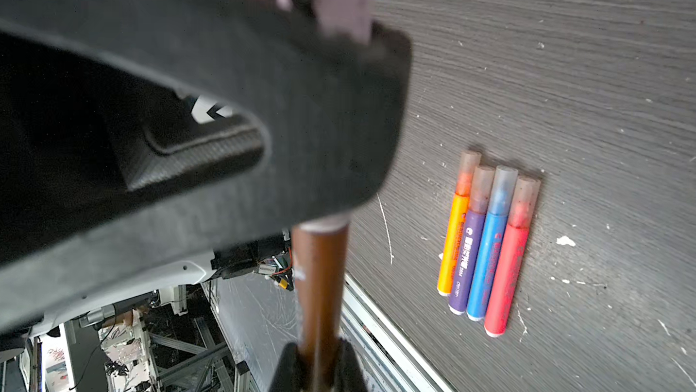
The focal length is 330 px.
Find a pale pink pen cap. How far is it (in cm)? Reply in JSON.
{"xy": [527, 187], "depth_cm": 24.1}
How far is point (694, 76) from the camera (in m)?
0.177
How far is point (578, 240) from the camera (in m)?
0.231
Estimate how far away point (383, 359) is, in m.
0.414
